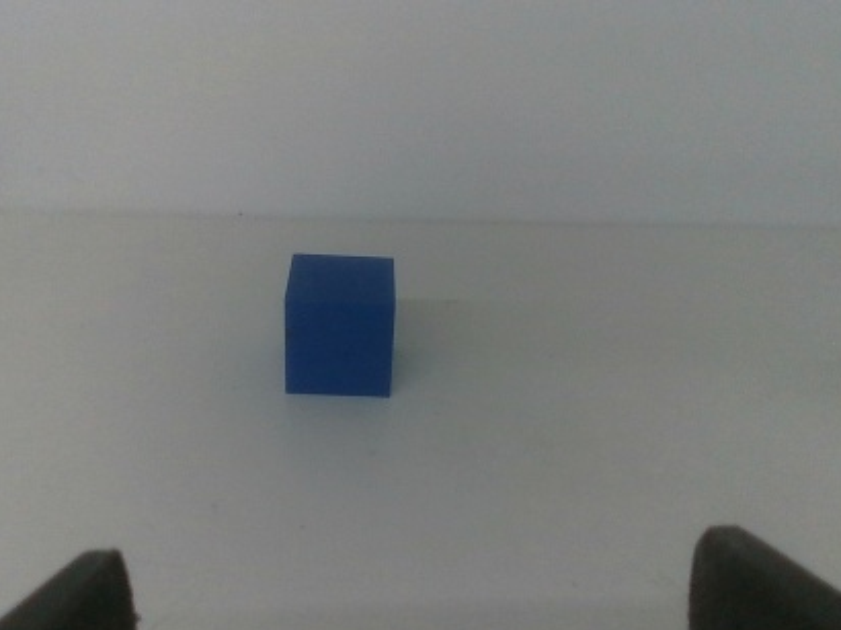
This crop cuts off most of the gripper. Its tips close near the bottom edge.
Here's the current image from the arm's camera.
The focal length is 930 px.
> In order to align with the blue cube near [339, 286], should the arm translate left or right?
Aligning the TCP with the blue cube near [339, 286] requires a shift to the left.
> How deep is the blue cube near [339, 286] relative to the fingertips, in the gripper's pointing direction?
The approach-axis offset between the TCP and the blue cube near [339, 286] is 30.9 cm.
